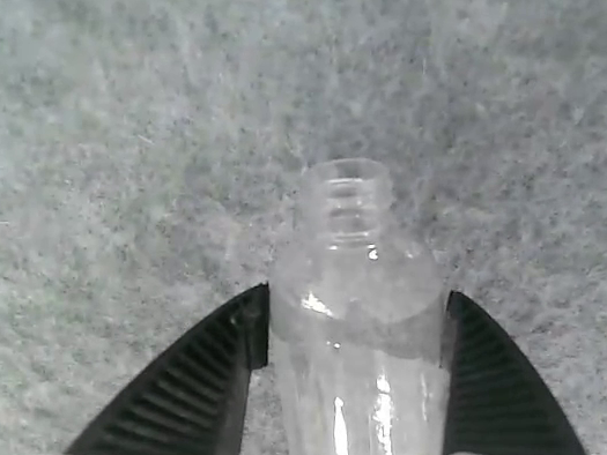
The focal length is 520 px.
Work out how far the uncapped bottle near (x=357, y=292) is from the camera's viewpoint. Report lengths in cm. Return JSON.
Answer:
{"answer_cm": 13.4}
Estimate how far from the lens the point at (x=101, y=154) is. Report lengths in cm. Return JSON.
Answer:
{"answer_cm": 13.7}
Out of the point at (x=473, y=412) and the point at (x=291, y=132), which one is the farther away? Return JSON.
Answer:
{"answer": "point at (x=291, y=132)"}
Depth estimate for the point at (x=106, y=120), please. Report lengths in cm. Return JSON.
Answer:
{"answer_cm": 13.3}
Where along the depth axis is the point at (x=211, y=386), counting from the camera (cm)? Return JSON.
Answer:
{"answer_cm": 9.8}
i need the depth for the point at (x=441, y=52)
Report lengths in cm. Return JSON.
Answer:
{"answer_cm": 11.8}
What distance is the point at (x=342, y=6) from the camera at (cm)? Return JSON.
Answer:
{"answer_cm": 11.6}
